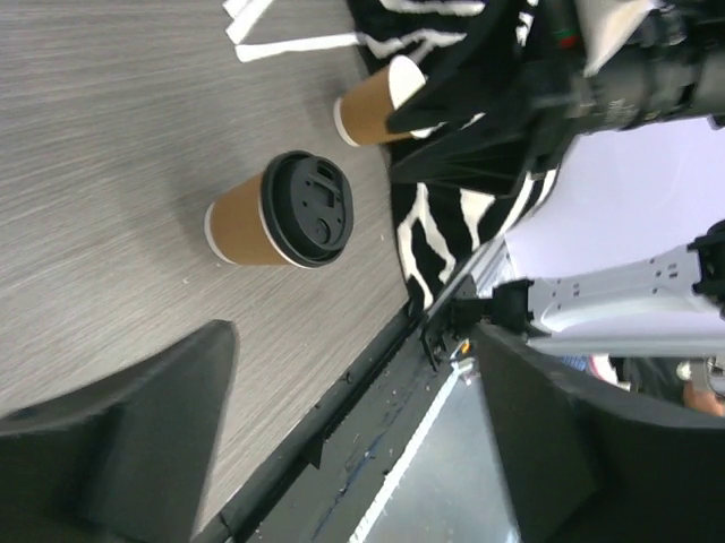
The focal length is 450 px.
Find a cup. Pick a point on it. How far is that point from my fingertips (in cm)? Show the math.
Where the fingertips would meet: at (353, 328), depth: about 14.9 cm
Cup: at (288, 217), depth: about 30.8 cm
Ahead = object depth - fingertip depth = 30.8 - 14.9 = 15.9 cm
Right of the fingertips: about -4.9 cm
Down from the fingertips: about -5.7 cm
Straight-line distance = sqrt(ahead^2 + right^2 + down^2) = sqrt(15.9^2 + (-4.9)^2 + (-5.7)^2) = 17.6 cm
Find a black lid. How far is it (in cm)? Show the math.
Location: (306, 189)
Opposite edges: (307, 153), (307, 266)
Size in the image = 266 - 153 = 113 px
Actual size: about 8.3 cm
Depth = focal length * actual size / size in the image = 450 * 8.3 / 113 = 33.1 cm
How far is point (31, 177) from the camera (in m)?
0.28
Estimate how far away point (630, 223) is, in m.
0.80
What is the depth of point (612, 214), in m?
0.81
